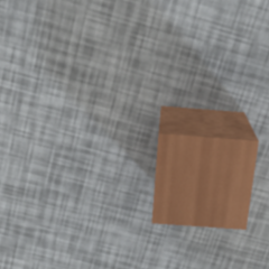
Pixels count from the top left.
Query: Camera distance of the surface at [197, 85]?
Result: Its depth is about 16.2 centimeters.
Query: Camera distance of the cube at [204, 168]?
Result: Its depth is about 14.1 centimeters.
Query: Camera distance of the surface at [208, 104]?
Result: Its depth is about 16.4 centimeters.
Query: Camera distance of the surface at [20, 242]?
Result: Its depth is about 18.7 centimeters.
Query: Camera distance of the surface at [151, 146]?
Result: Its depth is about 17.1 centimeters.
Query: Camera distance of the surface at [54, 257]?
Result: Its depth is about 18.9 centimeters.
